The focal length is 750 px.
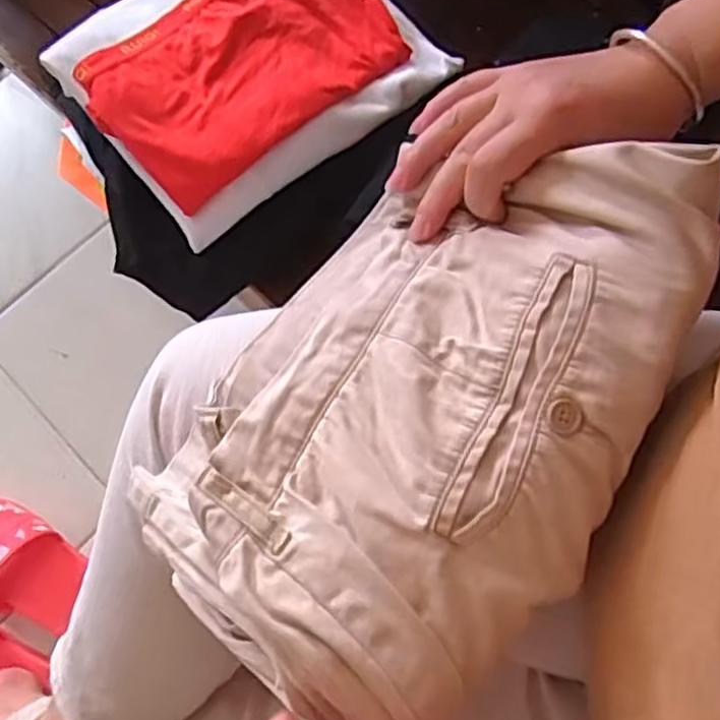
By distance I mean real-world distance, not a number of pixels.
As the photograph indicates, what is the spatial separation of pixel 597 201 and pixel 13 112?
94.0 centimetres

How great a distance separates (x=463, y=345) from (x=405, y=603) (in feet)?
0.389

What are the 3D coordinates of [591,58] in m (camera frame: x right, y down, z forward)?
(0.121, -0.159, 0.403)

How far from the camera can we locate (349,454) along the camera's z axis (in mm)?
350

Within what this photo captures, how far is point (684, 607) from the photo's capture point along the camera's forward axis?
0.306m

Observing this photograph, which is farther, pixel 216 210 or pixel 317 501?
pixel 216 210

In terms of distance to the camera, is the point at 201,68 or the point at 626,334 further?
the point at 201,68

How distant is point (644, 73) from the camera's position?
379mm

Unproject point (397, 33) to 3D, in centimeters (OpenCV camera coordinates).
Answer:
(2.8, -25.4, 57.7)

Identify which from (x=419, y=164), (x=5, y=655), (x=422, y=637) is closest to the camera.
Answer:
(x=422, y=637)

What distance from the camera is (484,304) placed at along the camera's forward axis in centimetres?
36.8

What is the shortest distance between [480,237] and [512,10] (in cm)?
48.1

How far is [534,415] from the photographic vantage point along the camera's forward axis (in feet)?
1.094

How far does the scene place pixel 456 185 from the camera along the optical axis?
1.299 ft

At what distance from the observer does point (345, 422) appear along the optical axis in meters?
0.359

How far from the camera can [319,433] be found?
36.1 centimetres

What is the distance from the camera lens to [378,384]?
36.0 centimetres

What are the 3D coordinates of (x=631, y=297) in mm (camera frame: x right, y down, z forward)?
(117, -28, 340)

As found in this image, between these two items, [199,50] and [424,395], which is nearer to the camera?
[424,395]

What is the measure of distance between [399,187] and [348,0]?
0.794ft

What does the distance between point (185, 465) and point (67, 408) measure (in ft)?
1.782

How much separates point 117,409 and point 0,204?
1.151 ft

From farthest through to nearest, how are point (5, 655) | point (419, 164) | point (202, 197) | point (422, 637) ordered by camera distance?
point (5, 655), point (202, 197), point (419, 164), point (422, 637)
